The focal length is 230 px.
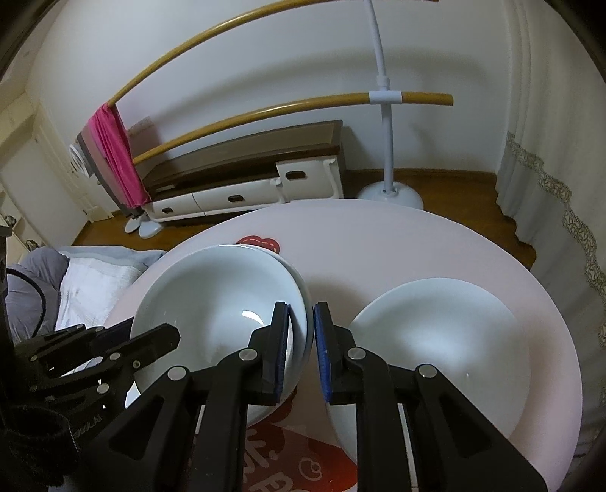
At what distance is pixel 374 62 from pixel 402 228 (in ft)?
3.445

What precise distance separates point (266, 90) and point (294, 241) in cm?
112.3

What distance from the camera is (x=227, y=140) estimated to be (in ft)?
4.100

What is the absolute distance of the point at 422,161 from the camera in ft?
3.773

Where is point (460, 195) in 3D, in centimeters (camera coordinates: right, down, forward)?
(89.9, -30.8, 104.4)

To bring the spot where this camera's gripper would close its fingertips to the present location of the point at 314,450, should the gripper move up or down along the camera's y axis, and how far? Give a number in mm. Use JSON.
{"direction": "down", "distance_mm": 96}

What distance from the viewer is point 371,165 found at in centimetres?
125.1

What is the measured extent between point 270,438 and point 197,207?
4.366 ft

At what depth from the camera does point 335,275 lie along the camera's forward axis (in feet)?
0.640

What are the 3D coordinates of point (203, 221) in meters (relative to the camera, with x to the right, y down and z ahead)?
(-0.618, -0.187, 1.419)

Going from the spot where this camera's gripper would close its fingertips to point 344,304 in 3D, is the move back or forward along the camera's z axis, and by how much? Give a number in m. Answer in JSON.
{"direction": "forward", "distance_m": 0.048}

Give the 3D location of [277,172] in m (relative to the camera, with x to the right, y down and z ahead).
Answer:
(-0.099, -0.369, 1.053)

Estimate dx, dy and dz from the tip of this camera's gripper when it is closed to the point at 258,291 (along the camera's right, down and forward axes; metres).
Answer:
(-0.028, -0.009, 0.024)

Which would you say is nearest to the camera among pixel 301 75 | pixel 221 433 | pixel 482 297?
pixel 221 433

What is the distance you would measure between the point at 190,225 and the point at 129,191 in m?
0.507

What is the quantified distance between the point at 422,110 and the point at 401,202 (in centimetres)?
51.9

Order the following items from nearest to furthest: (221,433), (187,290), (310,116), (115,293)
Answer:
(221,433), (187,290), (115,293), (310,116)

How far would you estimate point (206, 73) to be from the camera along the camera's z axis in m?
0.921

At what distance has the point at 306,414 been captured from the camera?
0.130m

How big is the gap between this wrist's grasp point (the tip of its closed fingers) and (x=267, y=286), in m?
0.030

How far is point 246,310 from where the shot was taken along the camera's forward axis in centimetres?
16.0

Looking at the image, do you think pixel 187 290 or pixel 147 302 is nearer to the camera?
pixel 147 302

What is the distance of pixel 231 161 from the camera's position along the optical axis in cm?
105.6

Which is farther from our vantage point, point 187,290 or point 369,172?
point 369,172

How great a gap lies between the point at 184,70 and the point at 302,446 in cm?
152.5

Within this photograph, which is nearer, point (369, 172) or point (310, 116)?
point (310, 116)

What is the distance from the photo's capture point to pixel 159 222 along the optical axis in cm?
155.4
